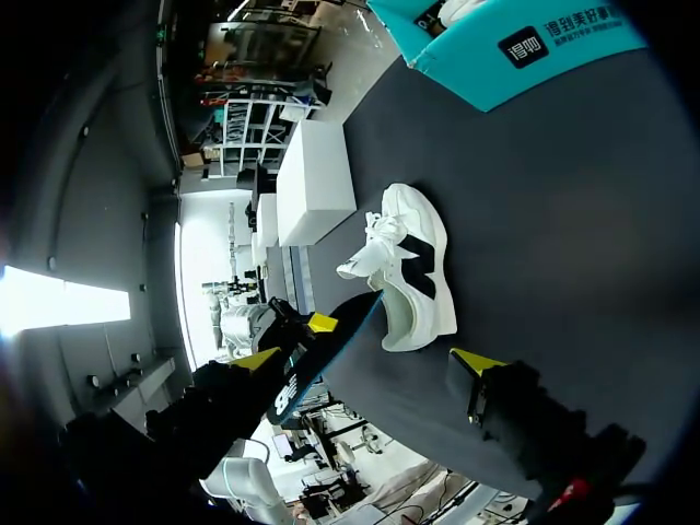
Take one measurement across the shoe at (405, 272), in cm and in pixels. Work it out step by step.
Physical span: about 23.9 cm
Opposite edges: (369, 213), (443, 334)
Apparent span = sqrt((443 - 369)^2 + (334 - 213)^2) = 142 px
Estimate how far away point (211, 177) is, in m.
3.902
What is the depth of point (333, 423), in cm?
351.6
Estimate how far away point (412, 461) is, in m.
1.640
